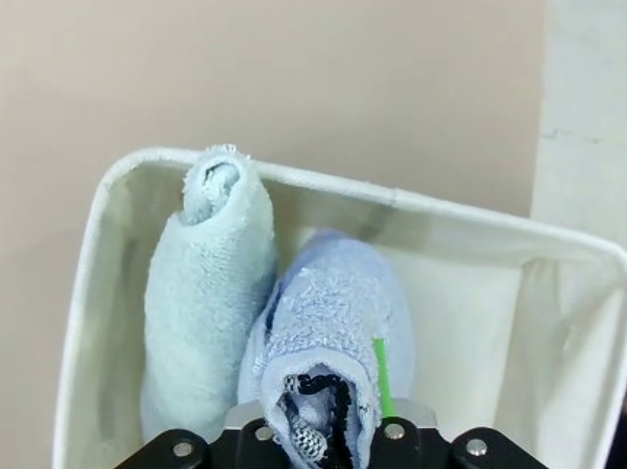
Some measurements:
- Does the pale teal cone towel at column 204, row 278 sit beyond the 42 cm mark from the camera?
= No
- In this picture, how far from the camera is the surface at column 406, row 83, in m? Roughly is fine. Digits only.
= 0.38
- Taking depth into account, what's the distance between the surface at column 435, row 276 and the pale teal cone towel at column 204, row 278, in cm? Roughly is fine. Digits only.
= 22
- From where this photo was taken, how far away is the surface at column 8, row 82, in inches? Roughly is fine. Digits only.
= 15
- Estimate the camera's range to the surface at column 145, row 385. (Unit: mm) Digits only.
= 306
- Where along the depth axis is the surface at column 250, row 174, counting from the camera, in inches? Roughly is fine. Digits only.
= 7
